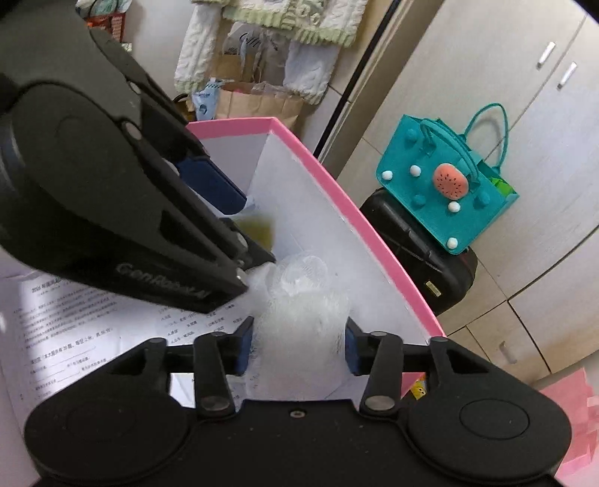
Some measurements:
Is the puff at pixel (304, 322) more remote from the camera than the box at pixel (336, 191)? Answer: no
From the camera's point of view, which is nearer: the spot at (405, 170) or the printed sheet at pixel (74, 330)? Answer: the printed sheet at pixel (74, 330)
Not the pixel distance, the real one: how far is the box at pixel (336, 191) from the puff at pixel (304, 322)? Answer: approx. 10.8 centimeters
